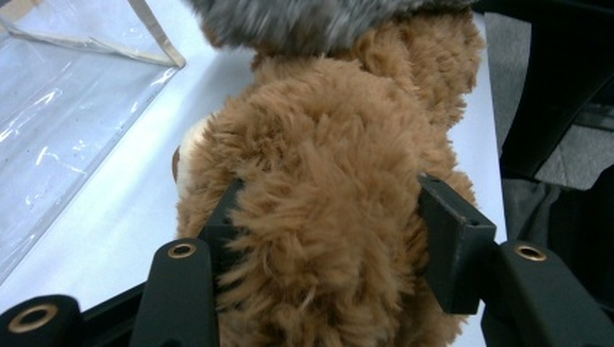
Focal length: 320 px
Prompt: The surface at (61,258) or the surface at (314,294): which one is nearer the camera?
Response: the surface at (314,294)

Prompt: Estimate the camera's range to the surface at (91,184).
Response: about 0.233 m

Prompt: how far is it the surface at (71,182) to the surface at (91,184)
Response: about 0.016 m

